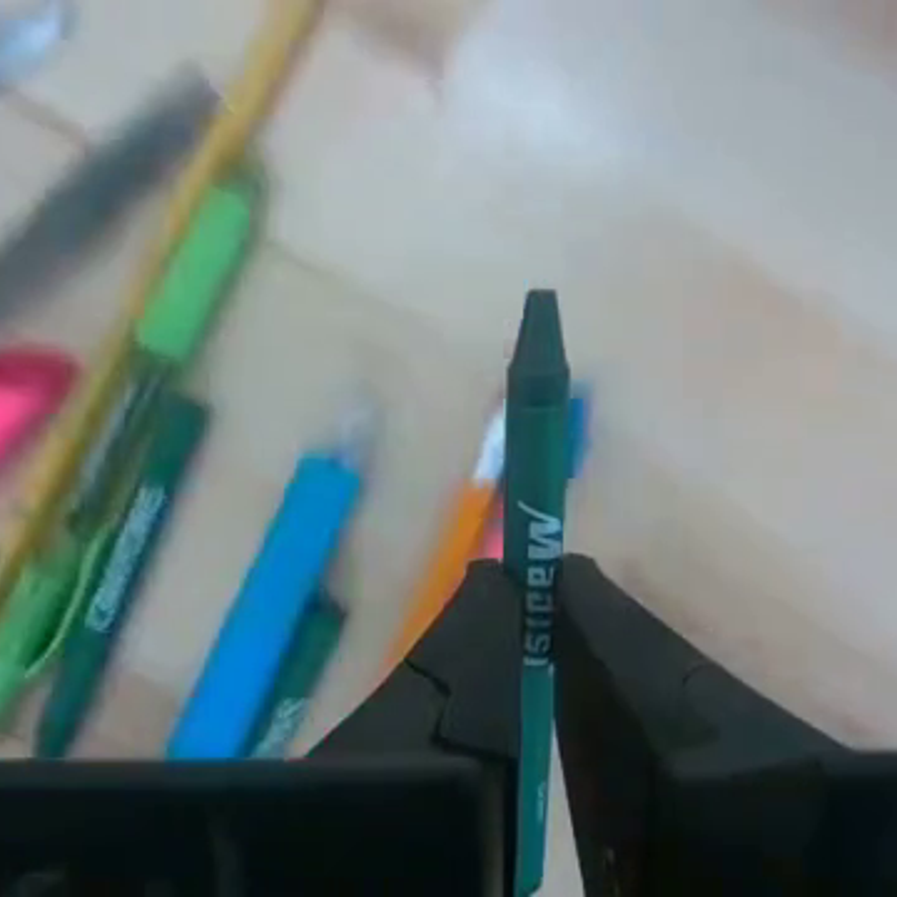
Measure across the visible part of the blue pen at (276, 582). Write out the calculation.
Actual size ≈ 1.3 cm
Endpoints: (250, 571), (309, 597)
Size in the image = sqrt((309 - 250)^2 + (597 - 571)^2) = 64 px
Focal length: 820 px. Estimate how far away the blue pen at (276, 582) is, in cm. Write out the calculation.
Depth = focal length * actual size / size in the image = 820 * 1.3 / 64 = 16.7 cm
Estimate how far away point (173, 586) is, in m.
0.171
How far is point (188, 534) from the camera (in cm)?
17.0
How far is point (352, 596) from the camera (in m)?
0.168
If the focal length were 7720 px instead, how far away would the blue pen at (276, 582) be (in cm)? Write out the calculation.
Depth = focal length * actual size / size in the image = 7720 * 1.3 / 64 = 156.8 cm
